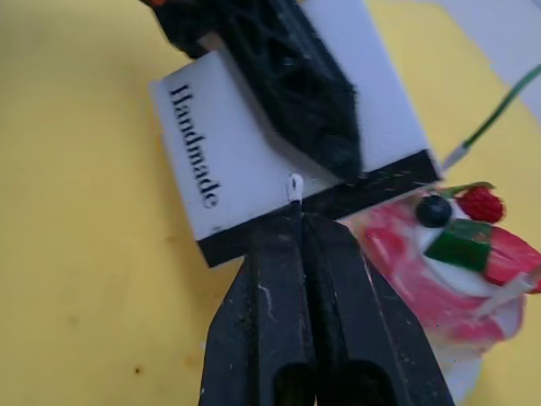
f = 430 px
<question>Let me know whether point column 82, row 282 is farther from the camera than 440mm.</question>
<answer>no</answer>
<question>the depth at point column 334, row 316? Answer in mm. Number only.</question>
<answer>66</answer>
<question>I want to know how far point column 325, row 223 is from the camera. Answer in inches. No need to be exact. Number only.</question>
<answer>3</answer>
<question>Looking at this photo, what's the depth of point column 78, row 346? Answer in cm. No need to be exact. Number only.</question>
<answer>17</answer>
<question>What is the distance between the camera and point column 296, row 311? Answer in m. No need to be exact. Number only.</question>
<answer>0.07</answer>
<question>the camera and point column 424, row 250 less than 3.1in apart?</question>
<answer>no</answer>
